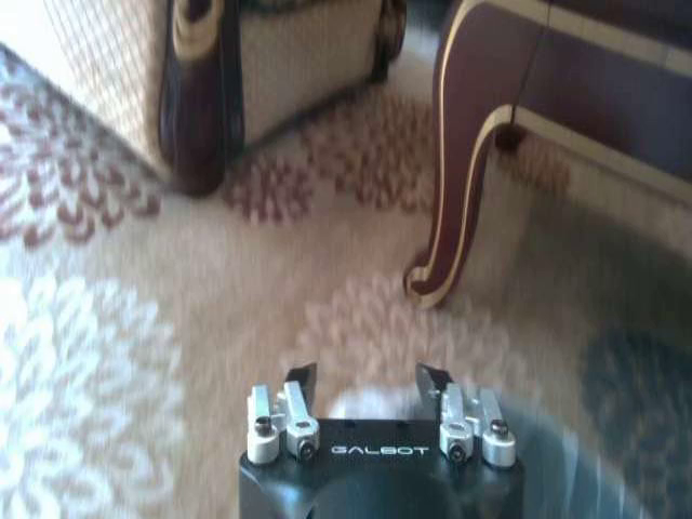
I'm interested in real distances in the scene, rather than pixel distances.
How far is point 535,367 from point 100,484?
0.68 metres

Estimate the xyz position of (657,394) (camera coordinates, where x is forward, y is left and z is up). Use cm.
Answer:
(65.4, -57.7, -18.7)

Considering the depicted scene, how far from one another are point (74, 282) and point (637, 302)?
1.16 meters

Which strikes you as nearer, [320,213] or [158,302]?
[158,302]

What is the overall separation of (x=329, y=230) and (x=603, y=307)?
624 mm

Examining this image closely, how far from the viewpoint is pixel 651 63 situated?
0.39m

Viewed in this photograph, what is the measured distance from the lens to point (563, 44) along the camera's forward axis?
0.42m

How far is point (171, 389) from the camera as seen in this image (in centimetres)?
51.3

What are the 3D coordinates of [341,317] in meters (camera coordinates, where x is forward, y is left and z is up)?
(0.641, 0.017, -0.076)

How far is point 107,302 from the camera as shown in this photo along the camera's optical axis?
1.904 ft

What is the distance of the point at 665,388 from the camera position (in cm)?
66.6

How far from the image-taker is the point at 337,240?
2.520 ft

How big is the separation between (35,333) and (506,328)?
31.62 inches

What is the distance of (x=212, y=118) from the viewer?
69.4 cm

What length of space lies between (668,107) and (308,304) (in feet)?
1.76

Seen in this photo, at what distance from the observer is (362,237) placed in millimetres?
791

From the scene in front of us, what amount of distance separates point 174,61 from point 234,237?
25.9 centimetres

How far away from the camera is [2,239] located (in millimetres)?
607

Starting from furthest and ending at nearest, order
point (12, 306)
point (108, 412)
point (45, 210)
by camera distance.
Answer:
point (45, 210) → point (12, 306) → point (108, 412)

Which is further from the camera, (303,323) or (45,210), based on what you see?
(45,210)

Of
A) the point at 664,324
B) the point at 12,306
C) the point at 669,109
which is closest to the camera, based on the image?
the point at 669,109

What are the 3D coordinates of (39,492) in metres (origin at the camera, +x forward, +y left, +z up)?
(0.405, 0.359, -0.200)

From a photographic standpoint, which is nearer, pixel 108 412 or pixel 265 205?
pixel 108 412
